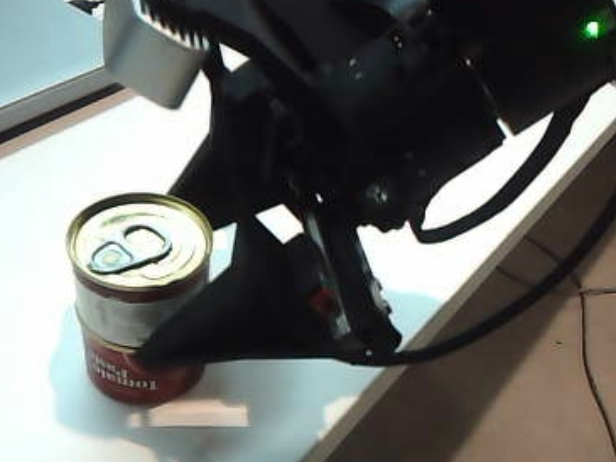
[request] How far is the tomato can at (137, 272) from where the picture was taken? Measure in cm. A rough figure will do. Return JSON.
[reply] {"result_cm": 28}
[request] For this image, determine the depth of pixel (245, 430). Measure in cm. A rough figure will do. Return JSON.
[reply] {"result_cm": 32}
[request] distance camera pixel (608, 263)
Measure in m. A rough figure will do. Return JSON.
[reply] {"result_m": 1.48}
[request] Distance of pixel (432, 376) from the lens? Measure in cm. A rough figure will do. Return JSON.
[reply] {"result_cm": 121}
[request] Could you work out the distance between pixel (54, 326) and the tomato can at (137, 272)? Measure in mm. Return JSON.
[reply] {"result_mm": 87}
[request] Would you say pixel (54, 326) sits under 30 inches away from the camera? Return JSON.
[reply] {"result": true}
